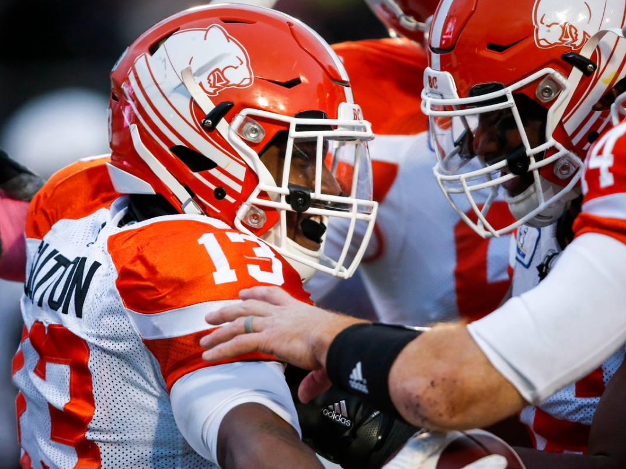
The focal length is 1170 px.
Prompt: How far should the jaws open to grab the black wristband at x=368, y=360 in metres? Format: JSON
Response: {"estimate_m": 0.07}

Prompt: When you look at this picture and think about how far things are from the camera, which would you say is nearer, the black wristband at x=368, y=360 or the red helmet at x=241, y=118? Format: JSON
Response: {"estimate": "black wristband"}

